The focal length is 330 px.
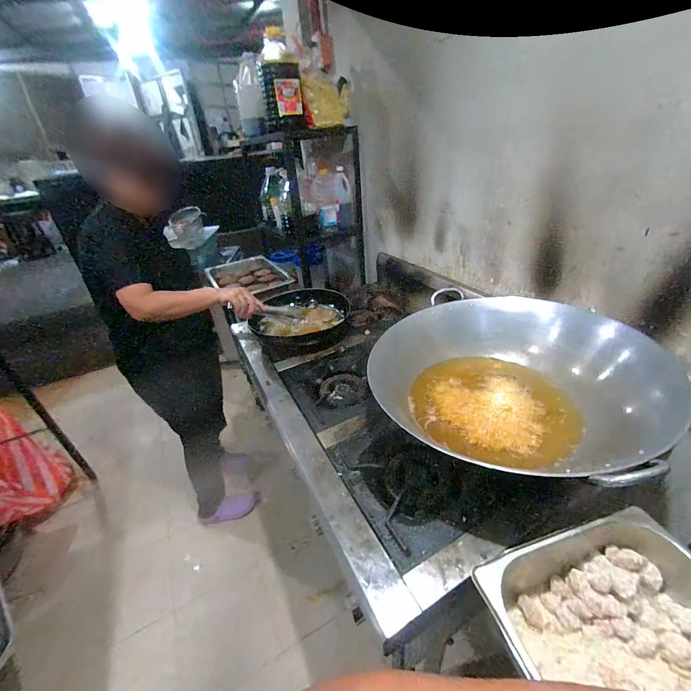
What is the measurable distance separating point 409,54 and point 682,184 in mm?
857

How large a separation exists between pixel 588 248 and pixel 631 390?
323mm

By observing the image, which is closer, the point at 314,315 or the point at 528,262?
the point at 528,262

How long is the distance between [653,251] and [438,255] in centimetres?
61.1

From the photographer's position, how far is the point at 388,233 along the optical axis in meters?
1.400

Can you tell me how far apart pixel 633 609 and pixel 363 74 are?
5.208 feet

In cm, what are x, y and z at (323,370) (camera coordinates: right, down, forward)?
(-7.0, 7.8, 102.5)

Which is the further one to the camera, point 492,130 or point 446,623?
point 492,130

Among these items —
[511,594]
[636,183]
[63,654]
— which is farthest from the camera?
[63,654]

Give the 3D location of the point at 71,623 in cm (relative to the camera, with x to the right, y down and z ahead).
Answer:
(-101.3, 102.6, 121.5)

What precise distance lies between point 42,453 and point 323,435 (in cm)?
175.3

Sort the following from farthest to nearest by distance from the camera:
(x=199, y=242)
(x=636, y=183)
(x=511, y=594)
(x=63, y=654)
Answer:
(x=199, y=242), (x=63, y=654), (x=636, y=183), (x=511, y=594)

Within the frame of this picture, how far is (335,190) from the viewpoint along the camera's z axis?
4.895 ft

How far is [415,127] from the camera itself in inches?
43.43

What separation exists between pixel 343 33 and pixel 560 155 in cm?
104.5

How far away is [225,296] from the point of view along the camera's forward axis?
3.071ft

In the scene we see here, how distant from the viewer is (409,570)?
52.2 cm

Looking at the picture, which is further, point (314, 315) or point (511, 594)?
point (314, 315)

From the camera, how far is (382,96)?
3.829ft

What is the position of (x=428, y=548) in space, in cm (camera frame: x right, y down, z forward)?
(13.8, 33.8, 54.6)

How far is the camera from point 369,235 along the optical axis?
5.019 ft

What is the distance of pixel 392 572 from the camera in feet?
1.710

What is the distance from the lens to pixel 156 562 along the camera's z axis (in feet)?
4.411
